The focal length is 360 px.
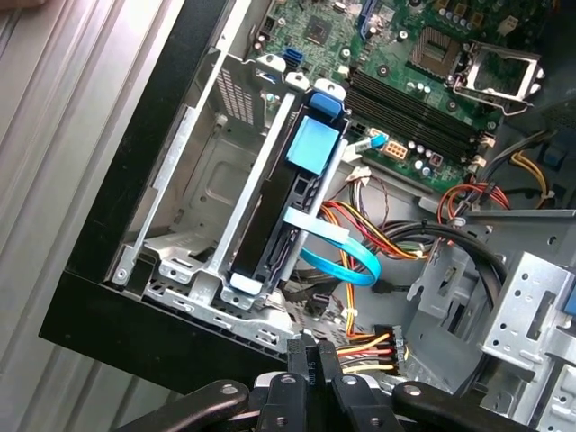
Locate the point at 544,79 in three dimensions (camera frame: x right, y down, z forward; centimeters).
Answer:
(22.9, -12.7, 31.5)

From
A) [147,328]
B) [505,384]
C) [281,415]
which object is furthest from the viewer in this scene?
[505,384]

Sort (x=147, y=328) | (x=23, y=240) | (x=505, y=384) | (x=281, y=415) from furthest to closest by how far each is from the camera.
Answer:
(x=23, y=240) → (x=505, y=384) → (x=147, y=328) → (x=281, y=415)

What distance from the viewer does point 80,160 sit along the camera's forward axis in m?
0.334

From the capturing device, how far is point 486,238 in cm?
30.0

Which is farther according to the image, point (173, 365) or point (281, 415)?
point (173, 365)

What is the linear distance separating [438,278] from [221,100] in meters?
0.230

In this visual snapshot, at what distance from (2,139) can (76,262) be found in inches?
9.87

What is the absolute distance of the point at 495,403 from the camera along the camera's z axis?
0.694 feet

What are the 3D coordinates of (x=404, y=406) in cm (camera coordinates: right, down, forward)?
(3.3, 5.2, 9.9)

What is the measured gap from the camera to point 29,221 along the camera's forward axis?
332 millimetres

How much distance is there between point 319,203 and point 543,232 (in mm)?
155

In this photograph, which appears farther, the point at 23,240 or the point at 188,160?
the point at 23,240

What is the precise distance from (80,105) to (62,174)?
6.7 centimetres

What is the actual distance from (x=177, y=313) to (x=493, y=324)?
0.556 feet

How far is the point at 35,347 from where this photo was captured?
13.19 inches

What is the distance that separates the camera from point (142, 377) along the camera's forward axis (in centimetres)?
17.2

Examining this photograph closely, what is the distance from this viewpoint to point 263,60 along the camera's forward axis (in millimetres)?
185

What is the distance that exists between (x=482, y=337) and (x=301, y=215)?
4.92 inches

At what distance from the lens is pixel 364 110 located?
32.7cm

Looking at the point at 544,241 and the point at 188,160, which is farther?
the point at 188,160

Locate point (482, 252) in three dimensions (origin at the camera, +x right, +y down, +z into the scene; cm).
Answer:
(14.2, 2.3, 25.8)

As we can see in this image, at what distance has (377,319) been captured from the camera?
354 millimetres
